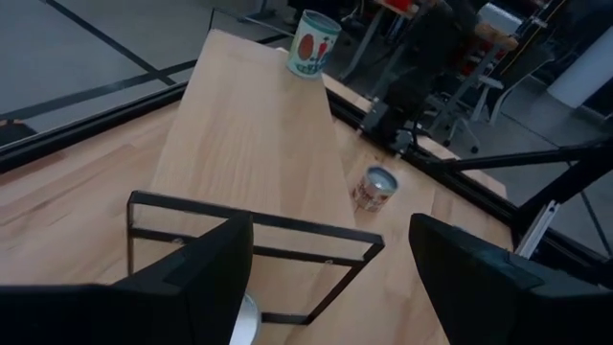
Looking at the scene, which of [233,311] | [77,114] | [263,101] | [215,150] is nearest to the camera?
[233,311]

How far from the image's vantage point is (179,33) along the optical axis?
2581mm

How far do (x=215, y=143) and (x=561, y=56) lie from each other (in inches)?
233.68

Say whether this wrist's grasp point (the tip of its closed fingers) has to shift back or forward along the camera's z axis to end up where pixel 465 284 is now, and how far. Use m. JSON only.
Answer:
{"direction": "back", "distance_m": 0.033}

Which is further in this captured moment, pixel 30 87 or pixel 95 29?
pixel 95 29

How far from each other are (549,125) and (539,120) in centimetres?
13.9

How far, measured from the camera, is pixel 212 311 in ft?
0.23

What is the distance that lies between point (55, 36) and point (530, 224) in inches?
103.29

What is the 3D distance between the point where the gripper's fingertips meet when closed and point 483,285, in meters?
0.05

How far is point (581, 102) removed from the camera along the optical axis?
4.51 metres

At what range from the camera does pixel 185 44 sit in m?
2.48

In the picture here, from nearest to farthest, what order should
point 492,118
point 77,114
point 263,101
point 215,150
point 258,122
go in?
1. point 215,150
2. point 258,122
3. point 263,101
4. point 77,114
5. point 492,118

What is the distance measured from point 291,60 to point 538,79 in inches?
228.99

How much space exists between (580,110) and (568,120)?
20.2cm

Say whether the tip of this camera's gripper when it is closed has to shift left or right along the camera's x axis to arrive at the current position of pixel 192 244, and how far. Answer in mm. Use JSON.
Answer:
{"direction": "left", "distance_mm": 39}

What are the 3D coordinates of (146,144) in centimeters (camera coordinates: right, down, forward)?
(-25.3, -4.9, 48.1)

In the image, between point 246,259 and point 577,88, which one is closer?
point 246,259

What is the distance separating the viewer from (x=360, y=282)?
455mm

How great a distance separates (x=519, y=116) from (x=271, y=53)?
461.2 cm

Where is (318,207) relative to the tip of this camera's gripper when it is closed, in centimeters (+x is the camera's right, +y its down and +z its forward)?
(0.0, 1.3, 20.8)

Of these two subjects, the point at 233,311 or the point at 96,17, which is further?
the point at 96,17

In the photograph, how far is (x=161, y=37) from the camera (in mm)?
2410

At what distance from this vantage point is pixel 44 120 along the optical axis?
147.7cm

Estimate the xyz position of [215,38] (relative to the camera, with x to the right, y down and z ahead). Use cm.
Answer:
(-14.8, -21.9, 49.4)

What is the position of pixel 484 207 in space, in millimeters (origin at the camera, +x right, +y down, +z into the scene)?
(417, 76, 732)

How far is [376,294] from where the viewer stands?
0.45m

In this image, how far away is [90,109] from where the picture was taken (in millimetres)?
1631
